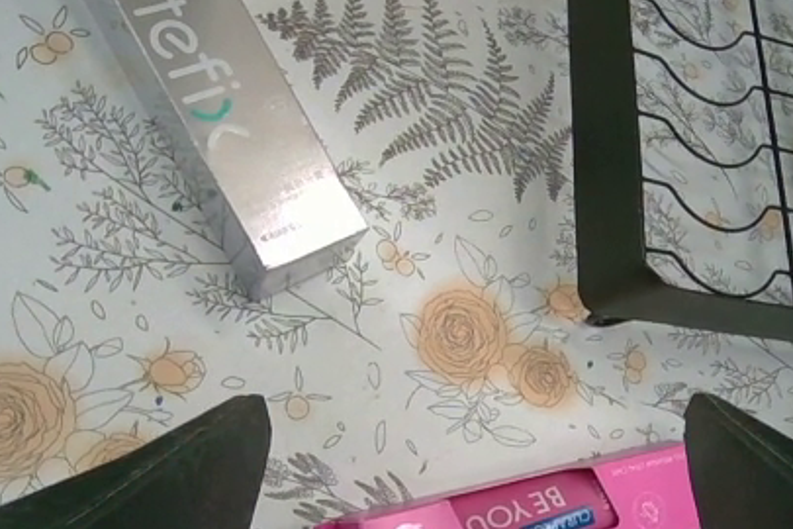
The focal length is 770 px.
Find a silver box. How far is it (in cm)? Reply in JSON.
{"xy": [181, 32], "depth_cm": 27.7}
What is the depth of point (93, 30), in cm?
30.3
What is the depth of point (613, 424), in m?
0.35
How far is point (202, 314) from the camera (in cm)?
29.2
